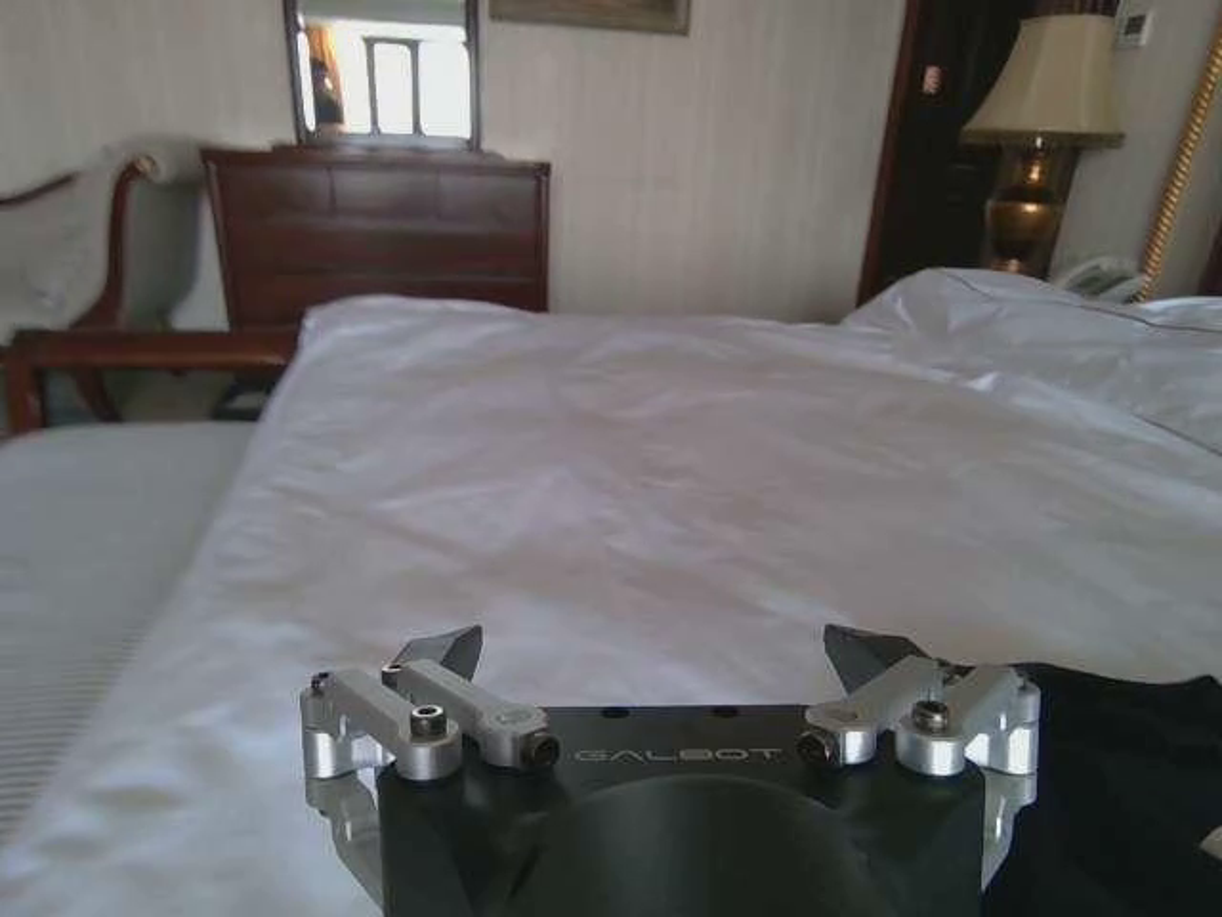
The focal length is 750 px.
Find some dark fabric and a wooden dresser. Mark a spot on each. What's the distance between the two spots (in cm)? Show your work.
Dark fabric: pixel (1121, 816), depth ~ 32.0 cm
Wooden dresser: pixel (319, 224), depth ~ 254.7 cm
Offset across the image ~ 157.1 cm
Depth offset = 254.7 - 32.0 = 222.7 cm
Distance = sqrt(offset across the image**2 + depth offset**2) = sqrt(157.1**2 + 222.7**2) = 272.5 cm
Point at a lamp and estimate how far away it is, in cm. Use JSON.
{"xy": [1051, 106], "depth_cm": 201.0}
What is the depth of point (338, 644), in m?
0.435
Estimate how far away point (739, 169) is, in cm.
323.1
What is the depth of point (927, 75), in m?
3.091
